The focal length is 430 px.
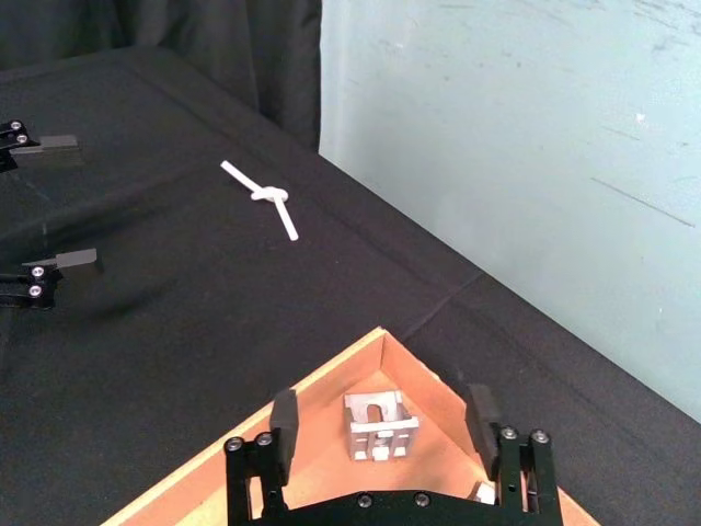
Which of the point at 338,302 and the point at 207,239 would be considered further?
the point at 207,239

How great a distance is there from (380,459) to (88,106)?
0.503 meters

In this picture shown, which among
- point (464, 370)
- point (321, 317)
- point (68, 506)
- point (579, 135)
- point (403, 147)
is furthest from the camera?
point (403, 147)

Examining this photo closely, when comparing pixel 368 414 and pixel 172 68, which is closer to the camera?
pixel 368 414

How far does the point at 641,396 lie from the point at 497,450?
0.686 feet

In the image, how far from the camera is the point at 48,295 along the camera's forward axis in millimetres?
216

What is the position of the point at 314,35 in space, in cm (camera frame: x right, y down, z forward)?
(-5.4, -35.4, 66.4)

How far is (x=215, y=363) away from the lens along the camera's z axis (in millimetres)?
285

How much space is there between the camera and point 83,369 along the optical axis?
0.275 meters

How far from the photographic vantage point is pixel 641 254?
54.9cm

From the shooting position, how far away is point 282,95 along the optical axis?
72.9 cm

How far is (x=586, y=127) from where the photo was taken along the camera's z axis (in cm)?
52.5

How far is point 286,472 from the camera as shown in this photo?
13.9cm

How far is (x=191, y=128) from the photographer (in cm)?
47.8

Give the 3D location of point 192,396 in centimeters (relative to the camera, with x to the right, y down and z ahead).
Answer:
(-9.9, 8.3, 26.9)

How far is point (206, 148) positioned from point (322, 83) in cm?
42.1

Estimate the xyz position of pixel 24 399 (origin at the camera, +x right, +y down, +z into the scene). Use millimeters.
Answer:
(-197, 82, 259)

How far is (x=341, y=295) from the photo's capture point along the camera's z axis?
1.091 feet

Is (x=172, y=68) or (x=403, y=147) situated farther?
(x=403, y=147)

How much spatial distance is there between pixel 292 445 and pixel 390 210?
0.283 m

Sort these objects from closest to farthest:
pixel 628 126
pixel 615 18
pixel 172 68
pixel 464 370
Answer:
pixel 464 370 < pixel 615 18 < pixel 628 126 < pixel 172 68

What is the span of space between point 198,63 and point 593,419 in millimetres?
710

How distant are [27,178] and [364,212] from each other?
1.042 ft
